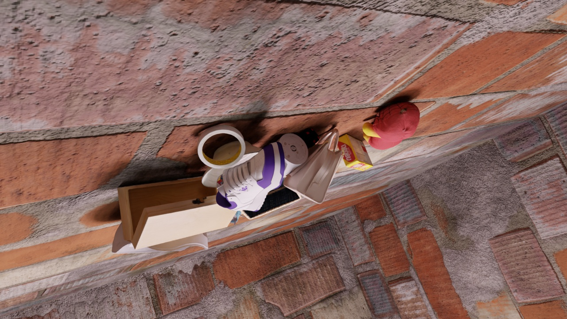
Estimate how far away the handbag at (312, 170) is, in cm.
106.4
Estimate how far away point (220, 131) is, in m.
0.80
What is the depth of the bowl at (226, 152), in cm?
93.4
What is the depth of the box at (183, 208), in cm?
96.7
